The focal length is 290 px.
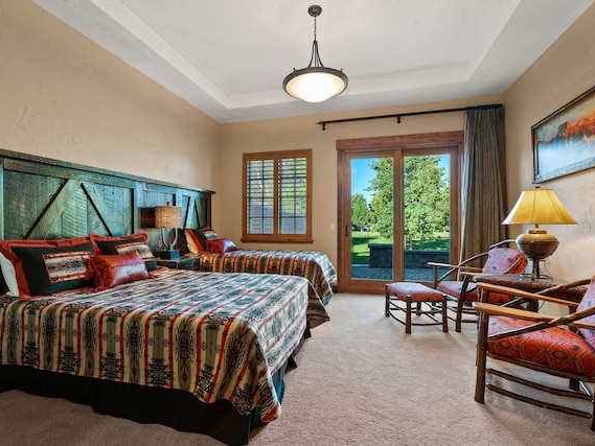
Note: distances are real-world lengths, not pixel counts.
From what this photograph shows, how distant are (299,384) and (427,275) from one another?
347 cm

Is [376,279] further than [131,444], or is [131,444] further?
[376,279]

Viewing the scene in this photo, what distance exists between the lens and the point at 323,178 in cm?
518

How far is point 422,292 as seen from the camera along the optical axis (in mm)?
3290

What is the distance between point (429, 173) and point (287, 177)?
7.79 feet

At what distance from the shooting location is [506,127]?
432 cm

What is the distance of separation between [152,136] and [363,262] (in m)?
3.79

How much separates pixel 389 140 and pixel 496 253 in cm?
232

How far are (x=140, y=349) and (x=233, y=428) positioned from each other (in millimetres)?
687

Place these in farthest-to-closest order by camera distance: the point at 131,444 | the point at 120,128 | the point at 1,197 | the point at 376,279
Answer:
the point at 376,279 > the point at 120,128 > the point at 1,197 > the point at 131,444

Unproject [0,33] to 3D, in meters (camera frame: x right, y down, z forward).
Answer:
(-2.36, -1.51, 2.29)

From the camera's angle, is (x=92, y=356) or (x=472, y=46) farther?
(x=472, y=46)

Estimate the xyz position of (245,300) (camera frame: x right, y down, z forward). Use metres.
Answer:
(-0.37, 0.54, 2.05)

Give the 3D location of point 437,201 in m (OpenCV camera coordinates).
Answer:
(2.26, -0.36, 4.83)

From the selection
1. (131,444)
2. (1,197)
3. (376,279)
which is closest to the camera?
(131,444)

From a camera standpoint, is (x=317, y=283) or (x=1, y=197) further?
(x=317, y=283)

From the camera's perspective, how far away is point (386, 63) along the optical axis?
3.95 m

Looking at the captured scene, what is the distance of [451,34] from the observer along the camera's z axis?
335 cm

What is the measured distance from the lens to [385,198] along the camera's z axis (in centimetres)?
499

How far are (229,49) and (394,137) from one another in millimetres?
2810

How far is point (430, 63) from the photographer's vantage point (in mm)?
3971

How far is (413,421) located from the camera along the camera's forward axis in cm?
180

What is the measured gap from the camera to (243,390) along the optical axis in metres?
1.51
